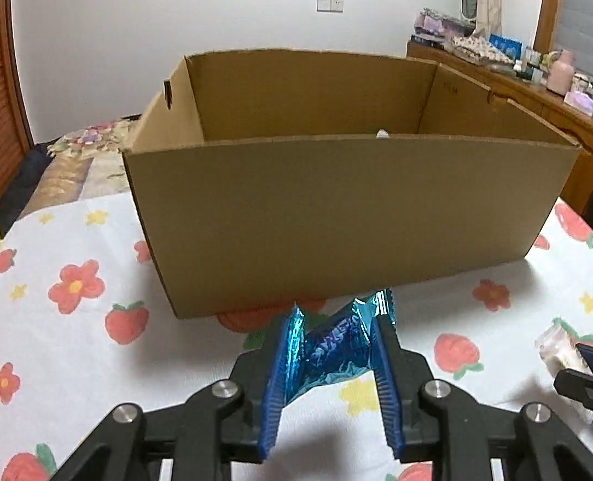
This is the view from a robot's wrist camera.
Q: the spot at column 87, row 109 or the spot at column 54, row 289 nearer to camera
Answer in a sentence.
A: Depth-wise, of the spot at column 87, row 109 and the spot at column 54, row 289, the nearer is the spot at column 54, row 289.
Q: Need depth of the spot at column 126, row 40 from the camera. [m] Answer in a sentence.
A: The range from the camera to the spot at column 126, row 40 is 1.465 metres.
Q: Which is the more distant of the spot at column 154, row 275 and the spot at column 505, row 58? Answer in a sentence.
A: Looking at the spot at column 154, row 275 and the spot at column 505, row 58, the one further back is the spot at column 505, row 58.
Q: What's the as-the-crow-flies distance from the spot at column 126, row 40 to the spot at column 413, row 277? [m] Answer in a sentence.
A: The distance separating the spot at column 126, row 40 and the spot at column 413, row 277 is roughly 1.987 metres.
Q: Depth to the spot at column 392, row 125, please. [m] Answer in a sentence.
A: The scene depth at the spot at column 392, row 125 is 0.395 metres.
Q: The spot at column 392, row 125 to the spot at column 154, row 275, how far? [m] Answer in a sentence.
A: The spot at column 154, row 275 lies at a distance from the spot at column 392, row 125 of about 0.324 metres.
